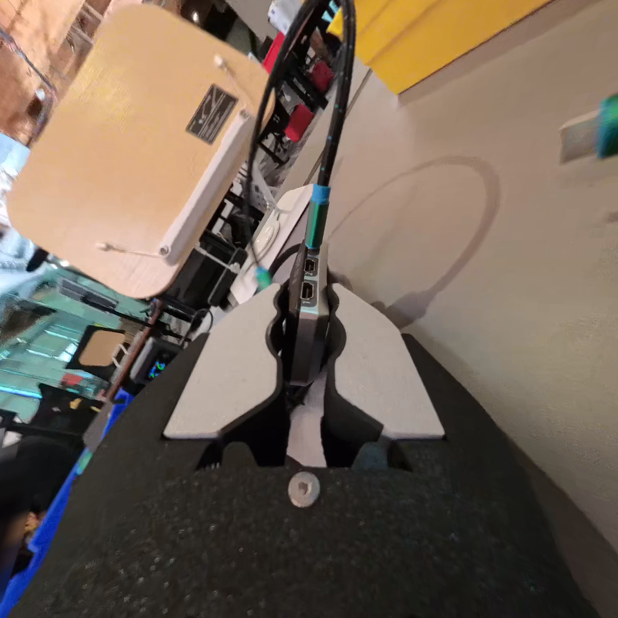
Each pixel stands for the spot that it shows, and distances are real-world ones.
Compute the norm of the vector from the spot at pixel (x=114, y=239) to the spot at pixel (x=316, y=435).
roughly 34.2 cm

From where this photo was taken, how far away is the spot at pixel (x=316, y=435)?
roughly 17.6 cm

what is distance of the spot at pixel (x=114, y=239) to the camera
roughly 32.9 cm

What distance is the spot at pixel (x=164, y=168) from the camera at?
roughly 32.9 cm

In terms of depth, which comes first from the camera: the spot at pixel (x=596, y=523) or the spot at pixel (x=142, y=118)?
the spot at pixel (x=596, y=523)

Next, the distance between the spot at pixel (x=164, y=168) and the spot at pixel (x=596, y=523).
roughly 44.1 cm

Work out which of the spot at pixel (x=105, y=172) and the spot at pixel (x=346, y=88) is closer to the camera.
the spot at pixel (x=346, y=88)

